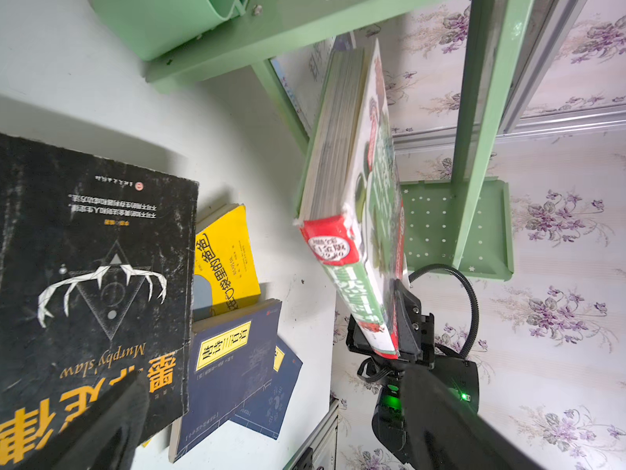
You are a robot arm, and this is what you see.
If you slide a card upward over the picture from the bottom, which of the navy book at (x=260, y=415) or the yellow book at (x=226, y=282) disappears later?

the yellow book

Which of right or left would make the claim 'the yellow book at (x=226, y=282) isn't on the gripper's ___' the truth, judging by the camera view?

right

